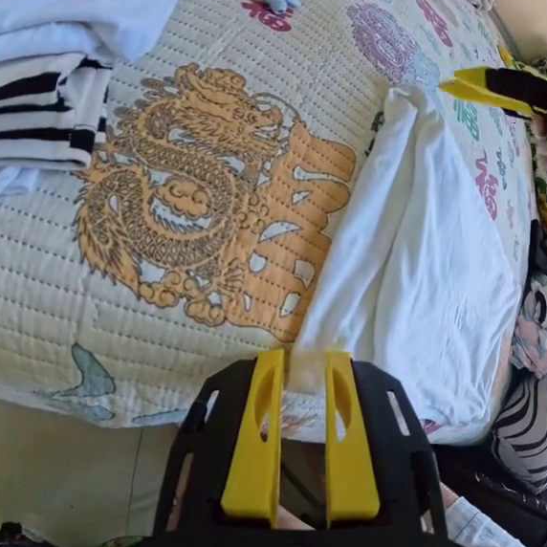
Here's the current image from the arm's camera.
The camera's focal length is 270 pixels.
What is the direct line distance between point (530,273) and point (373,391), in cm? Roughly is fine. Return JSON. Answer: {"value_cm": 88}
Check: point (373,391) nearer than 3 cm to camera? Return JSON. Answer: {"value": false}
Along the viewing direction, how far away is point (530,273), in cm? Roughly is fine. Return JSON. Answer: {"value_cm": 58}
